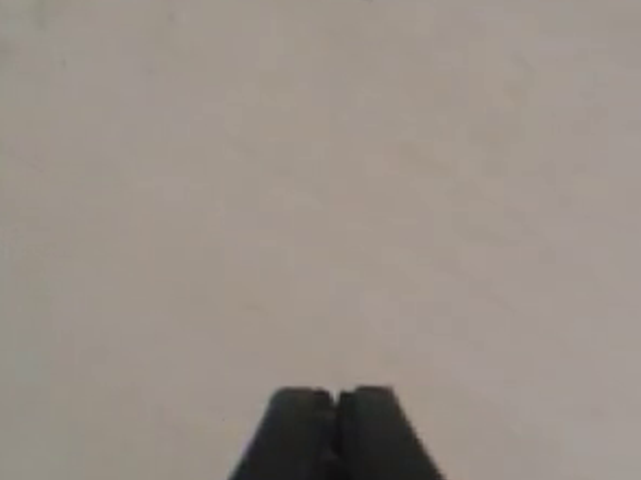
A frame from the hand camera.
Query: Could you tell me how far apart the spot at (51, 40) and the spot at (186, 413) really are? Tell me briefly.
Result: Estimated: 9.9 cm.
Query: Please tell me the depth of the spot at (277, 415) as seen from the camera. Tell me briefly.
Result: Depth: 11.0 cm.
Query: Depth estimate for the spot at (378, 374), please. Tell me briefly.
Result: The depth is 27.5 cm.
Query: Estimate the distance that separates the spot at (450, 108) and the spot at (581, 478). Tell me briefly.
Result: Just about 10.2 cm.
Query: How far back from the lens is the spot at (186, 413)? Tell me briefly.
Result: Roughly 27.6 cm from the viewpoint.
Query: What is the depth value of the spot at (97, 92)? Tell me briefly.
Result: Close to 26.0 cm.
